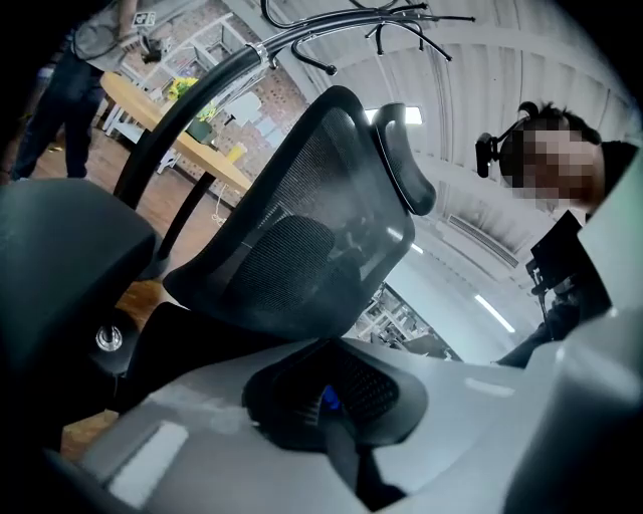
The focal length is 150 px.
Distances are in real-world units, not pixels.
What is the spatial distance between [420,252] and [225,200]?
3.865m

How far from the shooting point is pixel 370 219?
14.00 inches

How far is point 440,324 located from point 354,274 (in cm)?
405.8

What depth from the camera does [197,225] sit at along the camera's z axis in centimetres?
121.2

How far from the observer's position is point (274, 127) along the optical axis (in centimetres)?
180.2

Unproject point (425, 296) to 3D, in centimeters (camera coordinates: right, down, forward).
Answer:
(250.0, 93.0, 334.6)

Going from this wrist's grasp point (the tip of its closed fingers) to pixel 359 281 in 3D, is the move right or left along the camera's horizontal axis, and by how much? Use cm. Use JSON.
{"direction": "right", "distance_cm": 8.3}

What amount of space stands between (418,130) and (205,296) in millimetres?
2597

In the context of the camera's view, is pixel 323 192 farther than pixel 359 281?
No

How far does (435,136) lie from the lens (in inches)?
52.69

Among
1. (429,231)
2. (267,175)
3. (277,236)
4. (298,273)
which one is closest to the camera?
(267,175)

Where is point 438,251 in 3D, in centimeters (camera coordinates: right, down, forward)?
(257.7, -18.5, 299.8)

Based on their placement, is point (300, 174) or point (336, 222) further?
point (336, 222)

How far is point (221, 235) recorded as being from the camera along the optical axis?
7.23 inches

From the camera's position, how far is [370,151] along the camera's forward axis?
0.293 m

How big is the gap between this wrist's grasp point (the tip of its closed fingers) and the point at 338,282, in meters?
0.247

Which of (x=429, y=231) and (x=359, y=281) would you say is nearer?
(x=359, y=281)

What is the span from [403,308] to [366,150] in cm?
408.6

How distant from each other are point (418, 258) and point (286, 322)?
4099mm

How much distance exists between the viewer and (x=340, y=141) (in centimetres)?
24.3

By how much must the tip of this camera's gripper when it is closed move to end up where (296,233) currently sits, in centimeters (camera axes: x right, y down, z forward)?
(-5.7, -9.8, 14.5)

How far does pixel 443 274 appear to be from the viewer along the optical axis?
3.123 meters

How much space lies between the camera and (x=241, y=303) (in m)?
0.252

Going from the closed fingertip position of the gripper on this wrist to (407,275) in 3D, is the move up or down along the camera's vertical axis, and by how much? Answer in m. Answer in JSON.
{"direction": "down", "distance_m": 0.371}

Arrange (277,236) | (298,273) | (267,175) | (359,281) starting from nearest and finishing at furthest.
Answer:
(267,175) → (277,236) → (298,273) → (359,281)

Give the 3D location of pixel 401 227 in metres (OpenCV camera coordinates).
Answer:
(0.237, -0.101, 0.440)

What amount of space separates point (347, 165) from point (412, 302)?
414.8 centimetres
